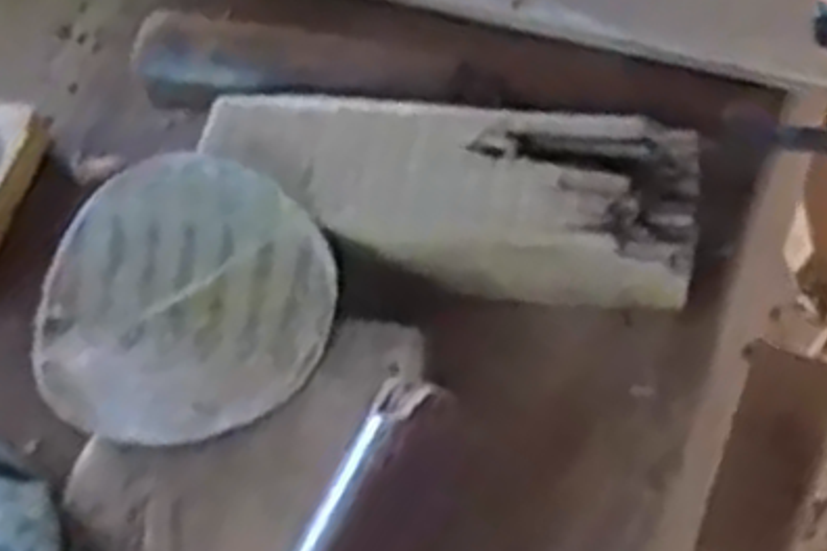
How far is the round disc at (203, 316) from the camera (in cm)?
42.7
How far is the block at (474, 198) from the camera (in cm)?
44.9
